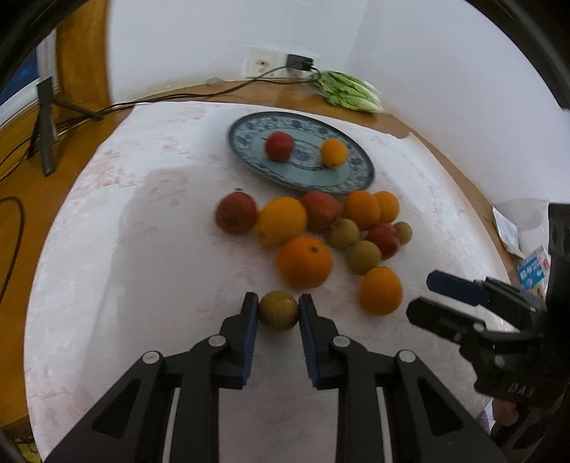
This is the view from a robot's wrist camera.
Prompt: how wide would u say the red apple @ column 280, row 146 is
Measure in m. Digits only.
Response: 0.028

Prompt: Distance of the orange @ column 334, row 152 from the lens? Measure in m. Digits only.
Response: 0.216

